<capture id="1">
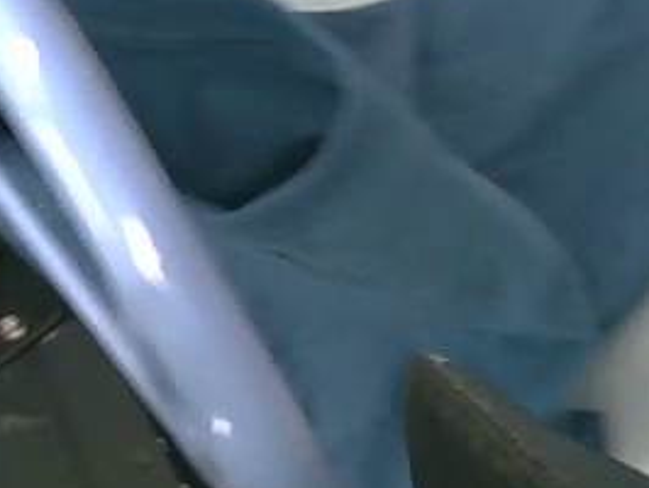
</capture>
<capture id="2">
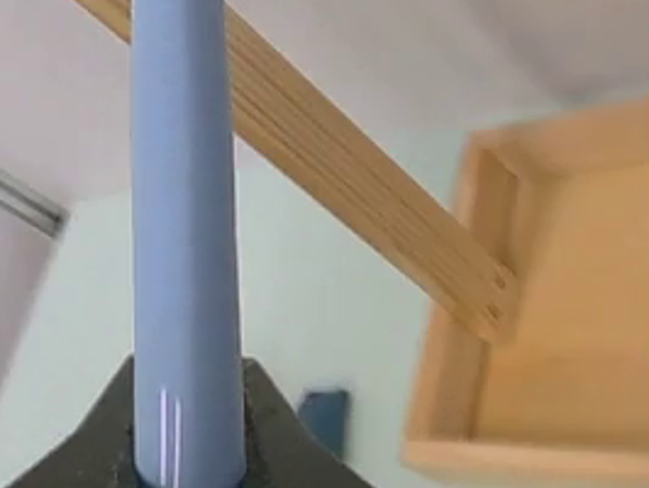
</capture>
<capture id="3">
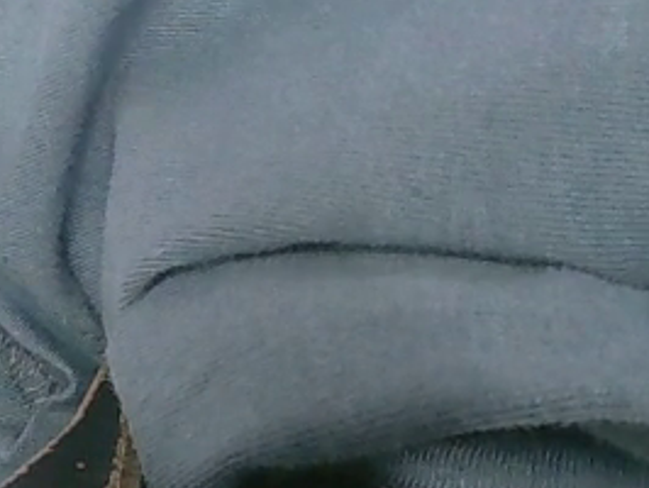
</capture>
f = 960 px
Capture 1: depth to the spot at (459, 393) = 122 mm
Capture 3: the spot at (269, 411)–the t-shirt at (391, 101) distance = 35 mm
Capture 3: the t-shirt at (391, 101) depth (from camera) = 100 mm
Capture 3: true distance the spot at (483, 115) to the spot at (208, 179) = 29 mm
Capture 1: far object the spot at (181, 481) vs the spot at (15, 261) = The spot at (15, 261)
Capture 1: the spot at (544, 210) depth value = 440 mm
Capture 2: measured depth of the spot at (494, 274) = 635 mm
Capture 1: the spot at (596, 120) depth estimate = 457 mm
